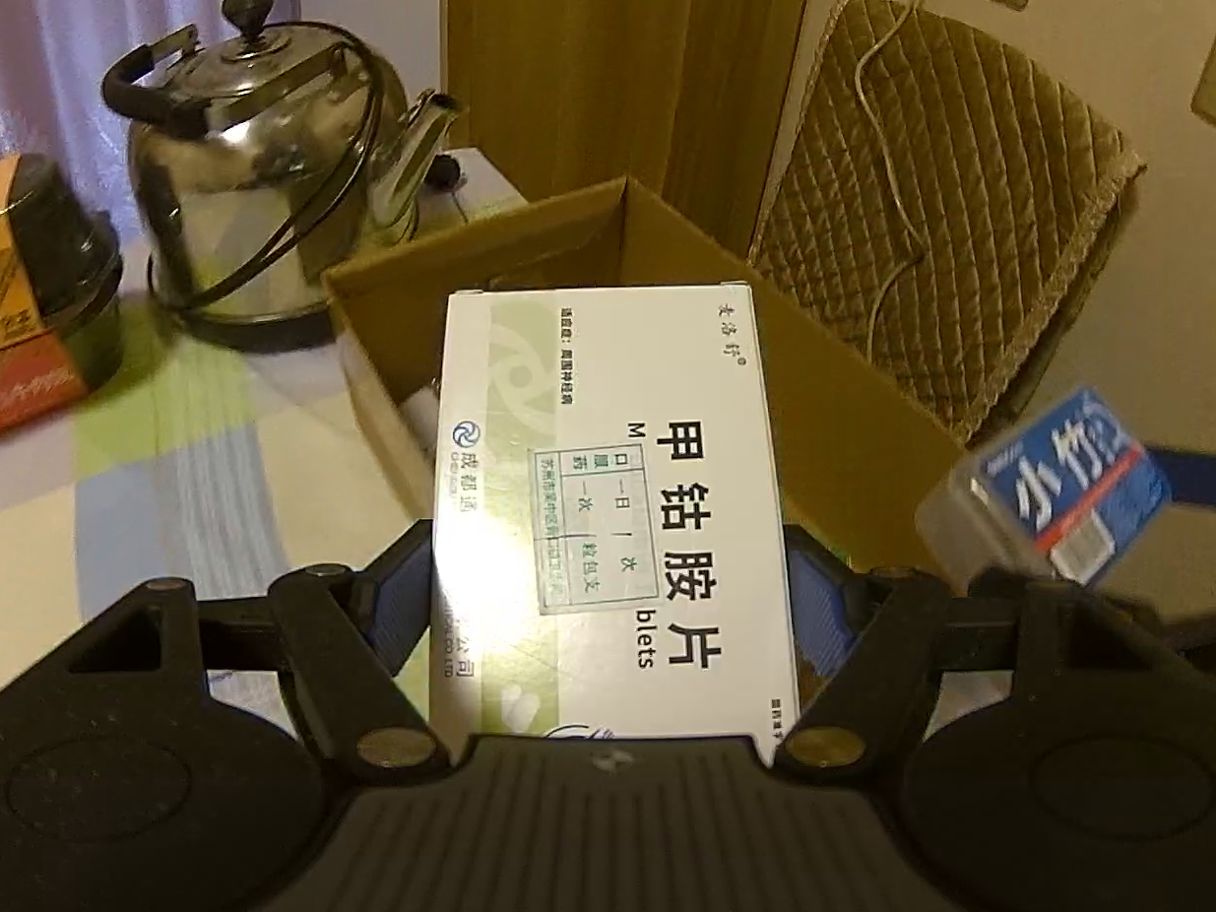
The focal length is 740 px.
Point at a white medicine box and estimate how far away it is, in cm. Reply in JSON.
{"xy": [612, 498], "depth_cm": 14.0}
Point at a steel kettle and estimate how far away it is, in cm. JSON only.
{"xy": [263, 173], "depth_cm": 43.2}
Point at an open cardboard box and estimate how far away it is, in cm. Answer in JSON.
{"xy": [834, 390], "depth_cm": 38.8}
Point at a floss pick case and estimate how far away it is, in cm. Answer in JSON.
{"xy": [1056, 484], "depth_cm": 17.2}
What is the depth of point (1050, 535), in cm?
16.2
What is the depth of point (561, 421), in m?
0.148
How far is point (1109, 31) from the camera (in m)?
0.557
